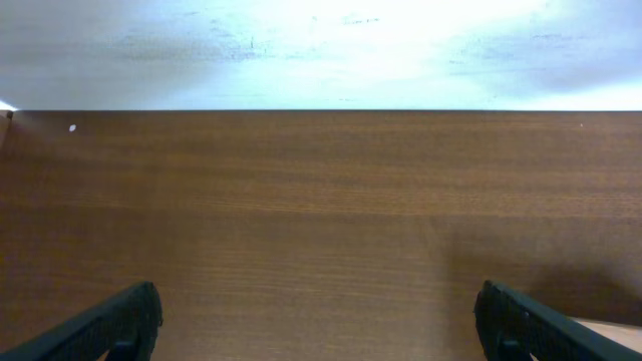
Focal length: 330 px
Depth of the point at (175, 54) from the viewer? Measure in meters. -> That's 0.366 m.
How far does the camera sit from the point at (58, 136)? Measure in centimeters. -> Roughly 48.9 cm from the viewpoint.
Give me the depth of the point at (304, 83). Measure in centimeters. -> The point at (304, 83) sits about 41.2 cm away.
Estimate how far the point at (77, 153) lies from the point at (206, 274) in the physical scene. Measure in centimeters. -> Estimated: 27.4 cm.
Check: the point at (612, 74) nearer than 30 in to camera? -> yes
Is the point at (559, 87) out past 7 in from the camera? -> yes
